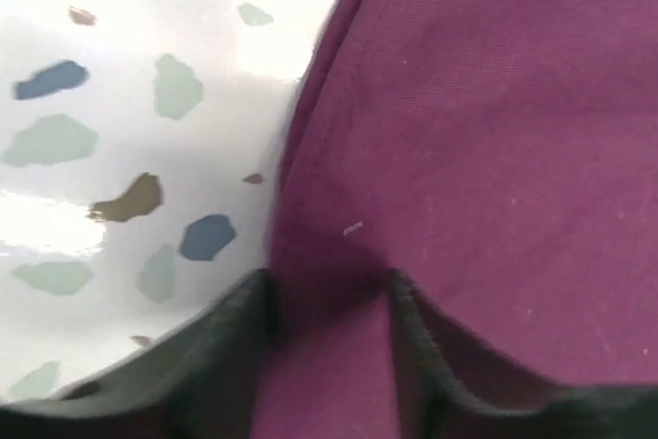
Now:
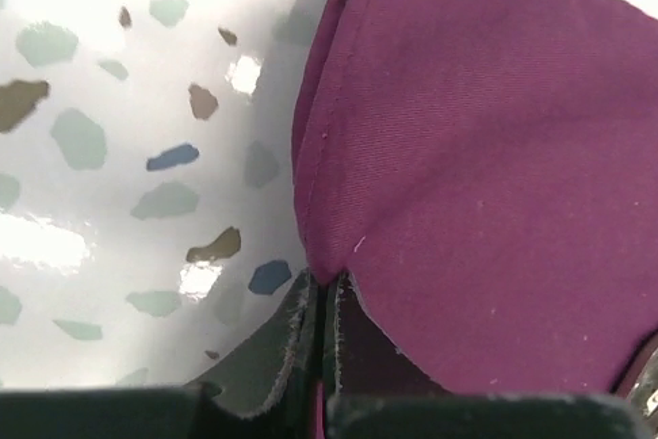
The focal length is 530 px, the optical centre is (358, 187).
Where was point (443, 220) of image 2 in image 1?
[431, 153]
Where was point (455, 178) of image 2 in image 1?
[445, 95]
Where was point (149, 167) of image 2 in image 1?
[19, 94]
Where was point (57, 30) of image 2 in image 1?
out of view
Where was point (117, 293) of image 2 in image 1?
out of view
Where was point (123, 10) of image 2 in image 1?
out of view
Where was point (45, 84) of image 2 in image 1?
out of view
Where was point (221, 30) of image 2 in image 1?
out of view
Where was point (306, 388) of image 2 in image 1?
on the gripper
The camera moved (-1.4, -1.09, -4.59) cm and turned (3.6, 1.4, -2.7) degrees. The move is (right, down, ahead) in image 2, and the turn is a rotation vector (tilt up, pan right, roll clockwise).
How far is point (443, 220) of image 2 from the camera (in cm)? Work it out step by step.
In image 1: (431, 153)
Lens distortion: small
Without the rotation = (431, 153) rotated by (-3.6, -1.4, 2.7) degrees = (418, 190)
Parallax in y = 190 - 220 = -30 px
Pixels from centre = 190 - 187 = 3 px
Depth = (focal length * move down - pixels from centre * move ahead) / parallax = (530 * (-1.09) - 3 * (-4.59)) / (-30) = (-577.7 - (-13.77)) / (-30) = -563.93 / (-30) = 18.8 cm
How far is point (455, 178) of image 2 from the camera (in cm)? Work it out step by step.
In image 1: (445, 95)
Lens distortion: small
Without the rotation = (445, 95) rotated by (-3.6, -1.4, 2.7) degrees = (434, 133)
Parallax in y = 133 - 178 = -45 px
Pixels from centre = 133 - 187 = -54 px
Depth = (focal length * move down - pixels from centre * move ahead) / parallax = (530 * (-1.09) - (-54) * (-4.59)) / (-45) = (-577.7 - 247.86) / (-45) = -825.56 / (-45) = 18.3 cm
